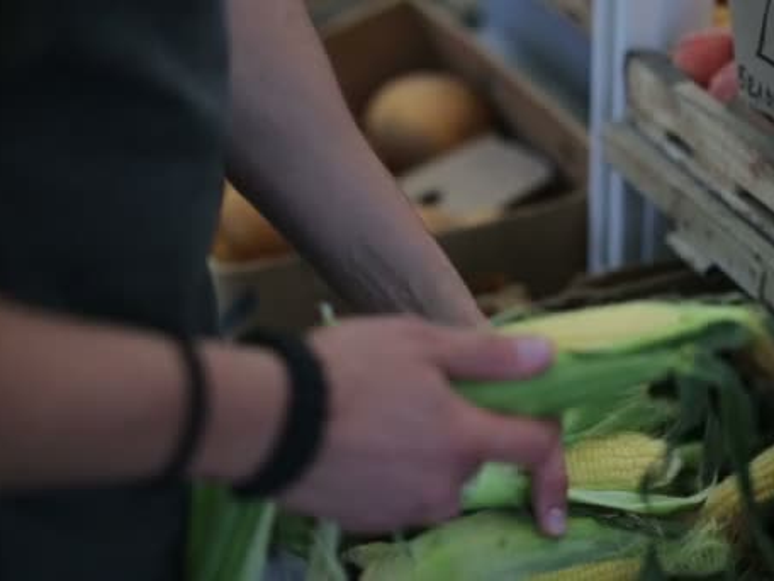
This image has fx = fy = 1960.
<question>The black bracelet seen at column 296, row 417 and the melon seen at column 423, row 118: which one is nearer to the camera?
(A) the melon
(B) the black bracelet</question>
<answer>B</answer>
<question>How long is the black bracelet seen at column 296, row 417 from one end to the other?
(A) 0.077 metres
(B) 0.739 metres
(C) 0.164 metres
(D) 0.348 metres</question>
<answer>A</answer>
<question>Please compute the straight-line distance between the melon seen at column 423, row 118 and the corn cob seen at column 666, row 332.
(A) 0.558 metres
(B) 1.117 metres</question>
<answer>B</answer>
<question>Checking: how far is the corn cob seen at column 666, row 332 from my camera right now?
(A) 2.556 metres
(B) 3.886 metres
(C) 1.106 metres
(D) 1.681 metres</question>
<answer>C</answer>
